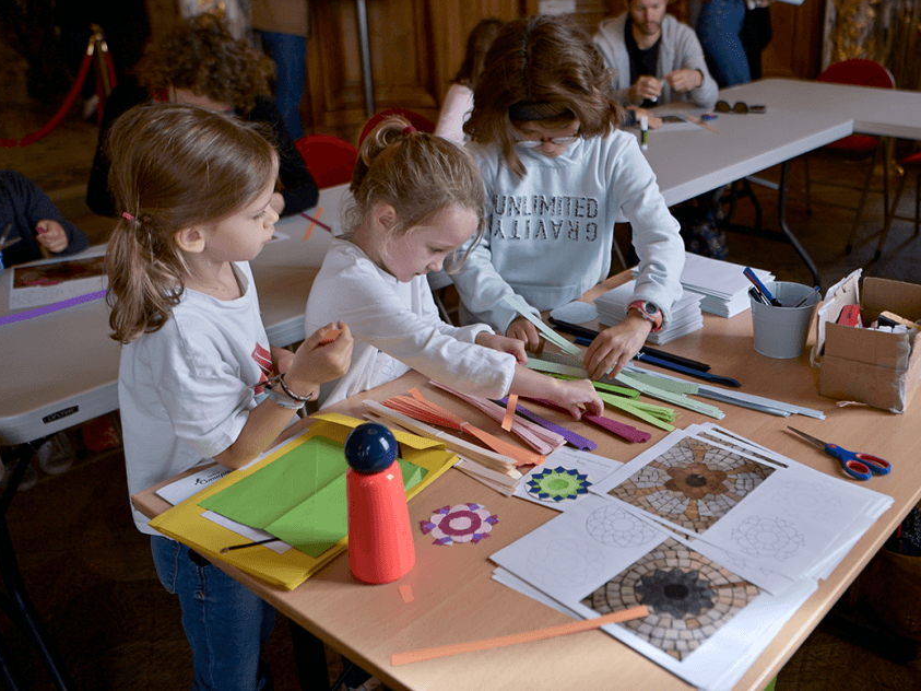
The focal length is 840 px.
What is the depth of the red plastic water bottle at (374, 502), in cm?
92.8
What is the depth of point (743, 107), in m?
3.412
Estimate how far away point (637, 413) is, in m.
1.330
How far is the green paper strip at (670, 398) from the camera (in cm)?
135.3
